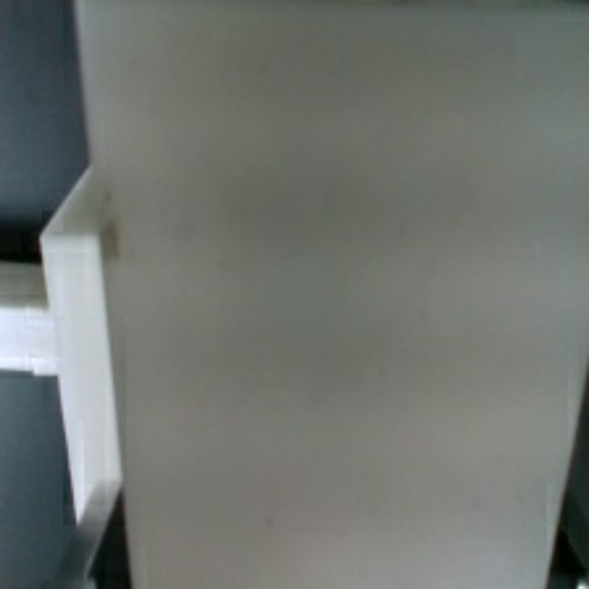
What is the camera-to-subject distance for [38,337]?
218mm

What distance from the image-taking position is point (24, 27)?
20.0cm

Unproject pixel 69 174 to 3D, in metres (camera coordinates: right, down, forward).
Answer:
(-0.120, -0.034, 0.219)

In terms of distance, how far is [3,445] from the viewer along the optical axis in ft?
0.835

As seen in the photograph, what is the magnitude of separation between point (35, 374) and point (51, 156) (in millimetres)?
77

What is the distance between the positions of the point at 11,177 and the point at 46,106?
0.100 ft

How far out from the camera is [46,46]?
0.203m

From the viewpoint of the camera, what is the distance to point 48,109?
210 millimetres

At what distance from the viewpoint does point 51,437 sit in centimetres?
25.6

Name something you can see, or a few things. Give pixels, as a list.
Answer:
- white ledge (80, 343)

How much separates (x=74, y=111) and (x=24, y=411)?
0.112 metres

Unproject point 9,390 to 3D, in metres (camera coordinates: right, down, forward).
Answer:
(-0.171, 0.033, 0.245)

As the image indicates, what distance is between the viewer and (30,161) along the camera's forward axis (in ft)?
0.710

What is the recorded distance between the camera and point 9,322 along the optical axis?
215 millimetres
